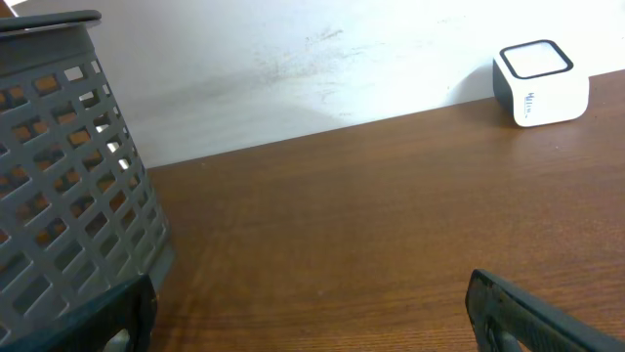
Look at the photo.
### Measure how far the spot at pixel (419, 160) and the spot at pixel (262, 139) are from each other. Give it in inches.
13.5 inches or so.

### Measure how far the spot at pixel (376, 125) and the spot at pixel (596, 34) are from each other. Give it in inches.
14.6 inches or so.

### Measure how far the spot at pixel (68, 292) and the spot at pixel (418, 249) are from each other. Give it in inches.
11.8 inches or so.

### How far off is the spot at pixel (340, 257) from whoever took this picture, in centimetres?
Estimated at 33.0 centimetres.

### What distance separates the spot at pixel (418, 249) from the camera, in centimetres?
I'd say 31.3 centimetres.

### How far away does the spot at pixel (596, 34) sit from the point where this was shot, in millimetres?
Maybe 503 millimetres.

